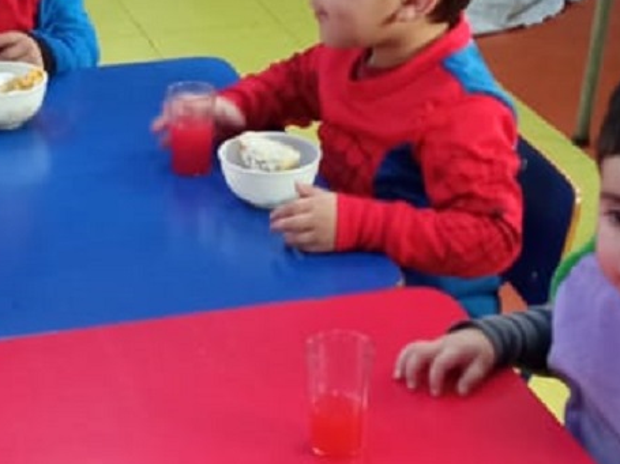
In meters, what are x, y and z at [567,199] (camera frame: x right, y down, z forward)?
(0.32, -0.04, 2.14)

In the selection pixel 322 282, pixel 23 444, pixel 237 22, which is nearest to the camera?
pixel 23 444

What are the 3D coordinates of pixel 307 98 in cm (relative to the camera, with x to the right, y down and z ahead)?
(0, -20, 247)

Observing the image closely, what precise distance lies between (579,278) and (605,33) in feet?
7.77

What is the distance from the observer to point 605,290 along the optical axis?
1.75 metres

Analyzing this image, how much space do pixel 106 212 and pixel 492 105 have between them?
1.70 feet

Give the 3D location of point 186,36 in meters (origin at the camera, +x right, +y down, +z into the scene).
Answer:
(-0.35, -0.55, 4.69)

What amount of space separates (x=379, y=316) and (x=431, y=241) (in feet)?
0.85

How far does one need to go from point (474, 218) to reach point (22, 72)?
0.72 meters

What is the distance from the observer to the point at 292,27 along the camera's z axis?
4.76 meters

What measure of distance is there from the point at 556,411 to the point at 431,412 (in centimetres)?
137

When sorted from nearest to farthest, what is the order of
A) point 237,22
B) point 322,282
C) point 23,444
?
1. point 23,444
2. point 322,282
3. point 237,22

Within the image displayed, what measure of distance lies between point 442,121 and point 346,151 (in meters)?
0.19

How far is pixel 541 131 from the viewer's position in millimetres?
4126

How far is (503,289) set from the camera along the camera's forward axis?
2.54 meters

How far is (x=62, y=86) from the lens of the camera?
8.16ft

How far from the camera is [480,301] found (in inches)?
87.5

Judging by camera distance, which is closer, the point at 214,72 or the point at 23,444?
the point at 23,444

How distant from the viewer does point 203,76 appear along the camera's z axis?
2.53m

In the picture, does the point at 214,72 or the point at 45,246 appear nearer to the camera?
the point at 45,246

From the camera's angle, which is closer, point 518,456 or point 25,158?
point 518,456

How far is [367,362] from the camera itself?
160 centimetres

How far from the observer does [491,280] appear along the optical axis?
2.21 metres
